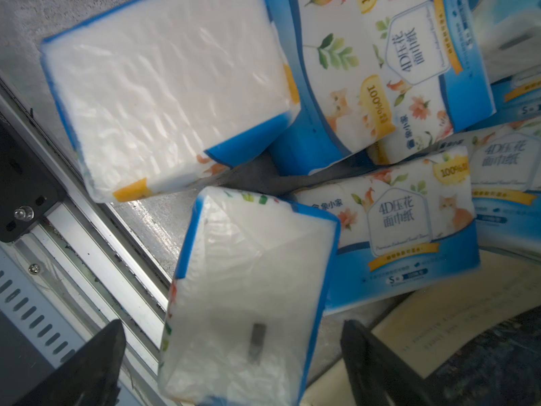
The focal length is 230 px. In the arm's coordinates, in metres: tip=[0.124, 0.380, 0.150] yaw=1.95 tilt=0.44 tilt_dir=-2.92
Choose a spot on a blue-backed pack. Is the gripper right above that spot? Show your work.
Blue-backed pack: at (251, 278)
Spot straight below the gripper: (239, 328)
Error right in the picture: about 0.005 m
Error up in the picture: about 0.021 m
Picture right, in the arm's axes = (cos(yaw), sin(yaw)) = (cos(1.95), sin(1.95)) = (-0.370, 0.929)
Picture up, in the arm's axes = (-sin(yaw), cos(yaw)) = (-0.929, -0.370)
Move = error right * picture right + error up * picture up = 0.005 * (-0.370, 0.929) + 0.021 * (-0.929, -0.370) = (-0.021, -0.003) m
New position = tip + move = (0.124, 0.380) + (-0.021, -0.003) = (0.103, 0.377) m
Length of the move = sqrt((-0.021)^2 + (-0.003)^2) = 0.021 m
Lined up (within 0.02 m)? 0.021 >= 0.02, so no
